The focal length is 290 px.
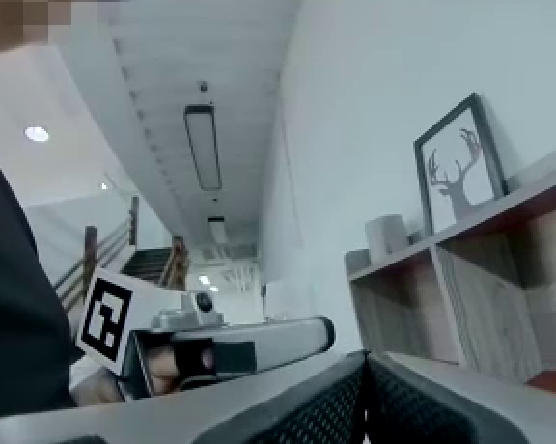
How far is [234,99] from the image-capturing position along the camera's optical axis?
90.58 inches

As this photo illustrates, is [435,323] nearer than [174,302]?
No

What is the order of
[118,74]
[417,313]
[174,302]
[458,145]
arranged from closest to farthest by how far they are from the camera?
[174,302] → [458,145] → [417,313] → [118,74]

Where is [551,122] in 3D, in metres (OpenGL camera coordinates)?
(0.310, 0.121, -0.231)

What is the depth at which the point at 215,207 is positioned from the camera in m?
4.207

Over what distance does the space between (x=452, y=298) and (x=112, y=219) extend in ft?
20.502

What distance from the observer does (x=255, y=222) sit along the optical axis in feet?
15.724

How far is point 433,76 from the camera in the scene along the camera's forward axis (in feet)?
1.465

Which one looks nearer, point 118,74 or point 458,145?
point 458,145

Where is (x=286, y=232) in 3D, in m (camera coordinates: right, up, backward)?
(0.059, -0.076, -2.116)

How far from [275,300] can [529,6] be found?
1.544 m

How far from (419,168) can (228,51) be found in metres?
1.852

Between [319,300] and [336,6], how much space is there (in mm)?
1266

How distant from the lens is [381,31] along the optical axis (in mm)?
623

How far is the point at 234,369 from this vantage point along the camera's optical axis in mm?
183

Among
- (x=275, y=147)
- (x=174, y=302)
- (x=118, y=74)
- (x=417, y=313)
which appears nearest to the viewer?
(x=174, y=302)

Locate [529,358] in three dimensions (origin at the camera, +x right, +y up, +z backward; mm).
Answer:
(308, -184, -261)

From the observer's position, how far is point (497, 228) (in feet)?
0.907

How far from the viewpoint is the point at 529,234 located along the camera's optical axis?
28.0 centimetres

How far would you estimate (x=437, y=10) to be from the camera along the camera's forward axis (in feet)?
1.346

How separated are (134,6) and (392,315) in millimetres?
2032

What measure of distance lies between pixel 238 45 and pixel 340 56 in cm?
118.6

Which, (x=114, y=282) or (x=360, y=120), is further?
(x=360, y=120)
